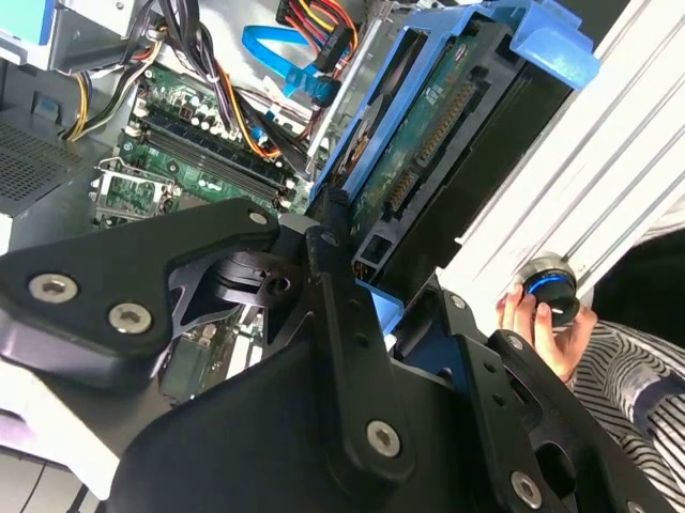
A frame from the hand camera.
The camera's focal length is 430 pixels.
Question: Depth reading at point <461, 76>? Give it in inches.
Answer: about 4.1 inches

Question: Depth reading at point <481, 448>? Give it in inches.
Answer: about 2.8 inches

Question: Depth reading at point <36, 306>? Give it in inches.
Answer: about 2.4 inches

Question: Depth reading at point <459, 485>? Give it in inches.
Answer: about 2.7 inches

